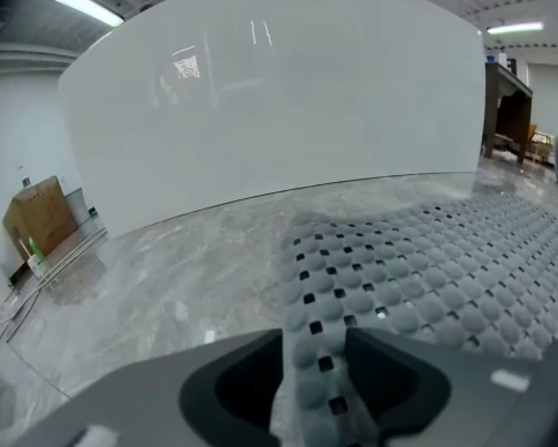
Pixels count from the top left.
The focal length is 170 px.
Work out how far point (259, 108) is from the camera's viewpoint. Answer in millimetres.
346 millimetres.
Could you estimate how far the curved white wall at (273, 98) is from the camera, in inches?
Roughly 13.3 inches.
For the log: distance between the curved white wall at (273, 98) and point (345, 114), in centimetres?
Estimated: 16.3 centimetres.
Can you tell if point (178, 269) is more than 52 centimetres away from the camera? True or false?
false
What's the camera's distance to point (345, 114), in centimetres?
It's about 34.9 centimetres away.
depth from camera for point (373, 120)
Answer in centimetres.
Estimated at 35.1 centimetres.
